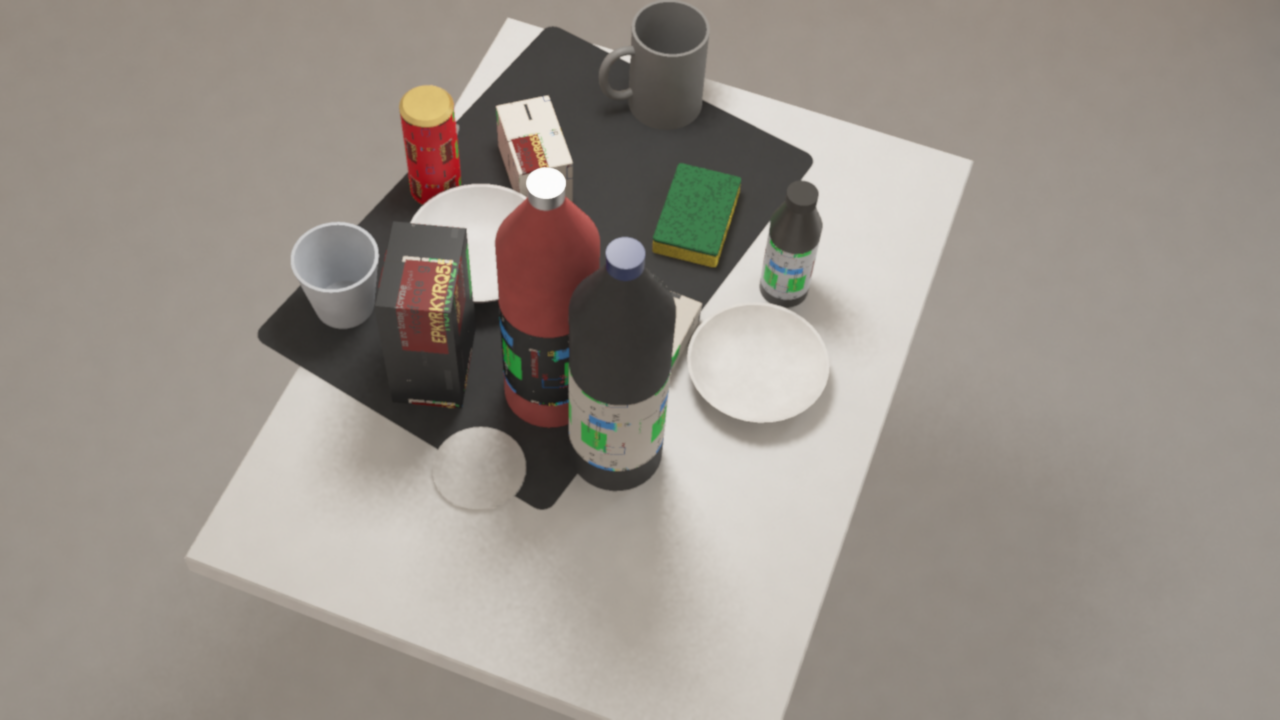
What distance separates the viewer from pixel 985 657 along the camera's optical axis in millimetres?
2114

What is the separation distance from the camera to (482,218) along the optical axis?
5.170 feet

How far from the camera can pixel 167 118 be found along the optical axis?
101.31 inches

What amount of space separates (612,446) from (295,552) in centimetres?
30.2

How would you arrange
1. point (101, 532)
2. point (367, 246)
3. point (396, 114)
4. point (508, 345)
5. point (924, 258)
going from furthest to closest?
1. point (396, 114)
2. point (101, 532)
3. point (924, 258)
4. point (367, 246)
5. point (508, 345)

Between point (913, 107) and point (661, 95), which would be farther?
point (913, 107)

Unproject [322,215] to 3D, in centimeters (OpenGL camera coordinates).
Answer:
(-51.1, 23.2, -247.7)

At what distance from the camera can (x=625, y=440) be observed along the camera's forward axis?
1.34 meters

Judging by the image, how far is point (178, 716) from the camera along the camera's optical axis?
2027 millimetres

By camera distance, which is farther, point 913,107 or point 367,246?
point 913,107

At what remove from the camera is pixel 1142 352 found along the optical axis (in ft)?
7.86

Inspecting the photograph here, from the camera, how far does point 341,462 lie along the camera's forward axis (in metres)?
1.43

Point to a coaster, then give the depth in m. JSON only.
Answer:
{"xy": [479, 469], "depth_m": 1.427}

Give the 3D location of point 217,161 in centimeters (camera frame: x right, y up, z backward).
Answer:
(-69.3, 32.6, -252.8)

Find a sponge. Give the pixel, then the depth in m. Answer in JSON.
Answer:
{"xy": [696, 215], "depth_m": 1.570}

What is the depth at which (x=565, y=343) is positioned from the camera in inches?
52.80

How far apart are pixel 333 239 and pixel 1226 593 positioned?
1393 millimetres

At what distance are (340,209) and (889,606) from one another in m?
1.07

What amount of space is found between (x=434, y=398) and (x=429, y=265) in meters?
0.15
